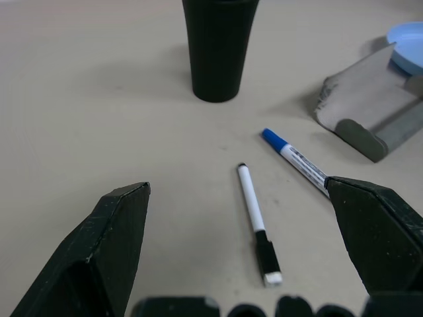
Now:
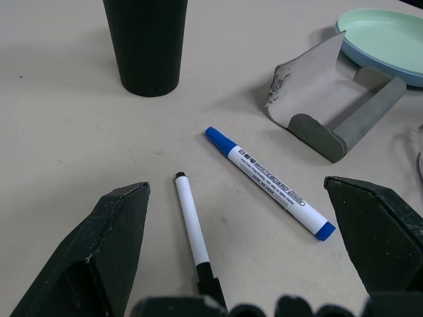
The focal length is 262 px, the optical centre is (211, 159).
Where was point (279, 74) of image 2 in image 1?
[327, 85]
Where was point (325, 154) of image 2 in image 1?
[367, 154]
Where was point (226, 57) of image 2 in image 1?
[280, 68]
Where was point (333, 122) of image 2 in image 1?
[377, 126]
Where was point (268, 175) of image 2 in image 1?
[315, 169]
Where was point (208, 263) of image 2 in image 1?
[264, 231]
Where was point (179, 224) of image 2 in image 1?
[240, 202]
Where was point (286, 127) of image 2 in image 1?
[333, 130]
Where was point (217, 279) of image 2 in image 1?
[271, 242]
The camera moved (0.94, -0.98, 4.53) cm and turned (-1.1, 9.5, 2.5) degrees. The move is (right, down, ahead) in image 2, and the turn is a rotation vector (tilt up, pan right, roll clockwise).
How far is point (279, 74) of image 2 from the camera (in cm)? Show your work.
In image 1: (327, 85)
Lens distortion: small
With the camera's turn undone = (327, 85) rotated by (1.1, -9.5, -2.5) degrees = (275, 80)
Parallax in y = 80 - 74 = 6 px, too small to triangulate
Depth ≈ 20.7 cm
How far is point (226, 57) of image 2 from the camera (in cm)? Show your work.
In image 1: (280, 68)
Lens distortion: small
With the camera's turn undone = (280, 68) rotated by (1.1, -9.5, -2.5) degrees = (231, 63)
Parallax in y = 63 - 57 = 6 px, too small to triangulate
Depth ≈ 28.1 cm
